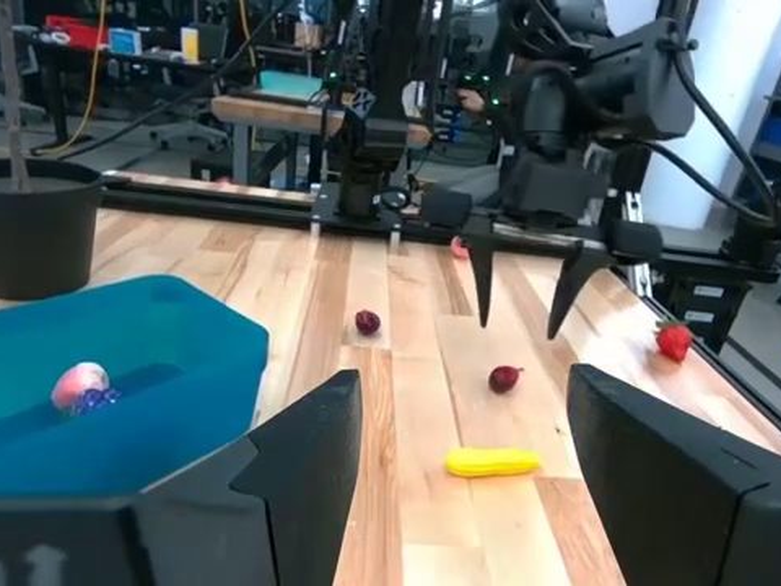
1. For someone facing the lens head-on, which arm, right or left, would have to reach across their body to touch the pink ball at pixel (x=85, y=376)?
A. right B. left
B
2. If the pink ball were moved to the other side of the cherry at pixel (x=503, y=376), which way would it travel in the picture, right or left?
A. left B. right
B
